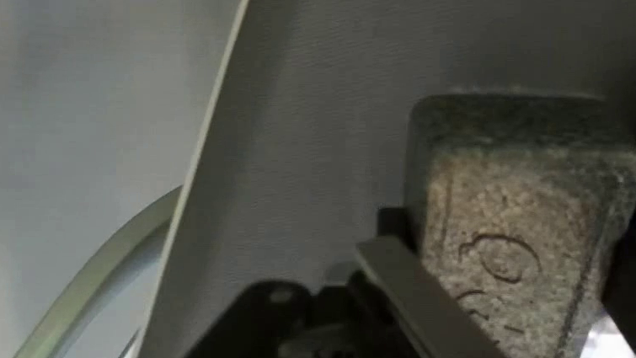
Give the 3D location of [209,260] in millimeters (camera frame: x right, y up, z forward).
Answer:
(-46, -35, 274)

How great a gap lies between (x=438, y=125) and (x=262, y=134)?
11.8cm

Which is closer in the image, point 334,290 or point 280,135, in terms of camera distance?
point 334,290

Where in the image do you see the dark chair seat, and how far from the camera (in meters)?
[335,62], 0.230 meters

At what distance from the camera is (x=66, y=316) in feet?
0.964

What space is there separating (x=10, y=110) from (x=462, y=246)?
16.63 inches

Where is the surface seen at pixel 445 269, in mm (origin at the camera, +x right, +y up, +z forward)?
(31, -22, 149)

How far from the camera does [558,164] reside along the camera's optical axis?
132mm

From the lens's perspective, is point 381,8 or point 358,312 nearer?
point 358,312

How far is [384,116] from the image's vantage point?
0.236 m

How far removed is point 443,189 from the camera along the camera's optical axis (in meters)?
0.138

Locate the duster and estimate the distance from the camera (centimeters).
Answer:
(512, 231), 14.2 centimeters

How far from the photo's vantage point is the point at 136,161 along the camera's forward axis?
0.679 metres

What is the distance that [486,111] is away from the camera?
0.471ft

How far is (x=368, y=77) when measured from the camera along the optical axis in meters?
0.231

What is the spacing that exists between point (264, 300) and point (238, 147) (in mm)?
143

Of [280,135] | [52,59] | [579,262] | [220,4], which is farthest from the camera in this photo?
[220,4]

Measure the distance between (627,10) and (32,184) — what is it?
45.1 centimetres

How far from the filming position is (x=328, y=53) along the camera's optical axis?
0.750 ft
